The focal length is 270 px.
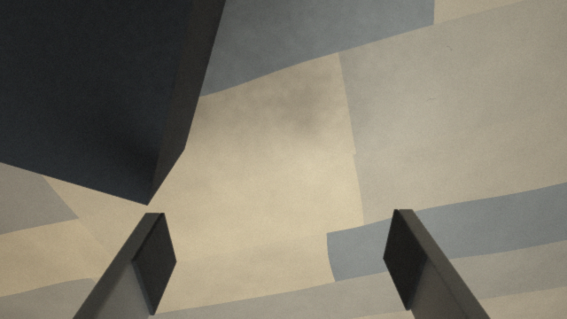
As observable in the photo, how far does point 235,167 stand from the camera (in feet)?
0.550

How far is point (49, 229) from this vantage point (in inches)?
7.56

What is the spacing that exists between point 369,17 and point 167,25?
3.65 inches

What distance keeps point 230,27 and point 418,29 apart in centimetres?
9.0

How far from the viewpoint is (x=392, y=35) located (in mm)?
131

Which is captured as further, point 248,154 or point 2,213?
point 2,213

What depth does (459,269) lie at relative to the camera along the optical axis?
218 mm

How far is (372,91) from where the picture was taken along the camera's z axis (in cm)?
14.5

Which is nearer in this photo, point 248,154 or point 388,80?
point 388,80

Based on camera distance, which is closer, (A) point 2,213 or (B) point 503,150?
(B) point 503,150

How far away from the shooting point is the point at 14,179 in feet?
0.559

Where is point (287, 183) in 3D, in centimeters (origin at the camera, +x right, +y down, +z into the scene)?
(0.3, 1.6, 17.4)

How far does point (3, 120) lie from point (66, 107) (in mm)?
24

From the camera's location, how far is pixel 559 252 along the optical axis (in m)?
0.209

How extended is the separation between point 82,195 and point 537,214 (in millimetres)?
311

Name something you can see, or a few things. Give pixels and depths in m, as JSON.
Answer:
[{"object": "box", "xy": [102, 88], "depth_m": 0.089}]

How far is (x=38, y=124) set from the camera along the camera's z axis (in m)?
0.096

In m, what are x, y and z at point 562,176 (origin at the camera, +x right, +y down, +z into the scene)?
(0.179, 0.011, 0.174)
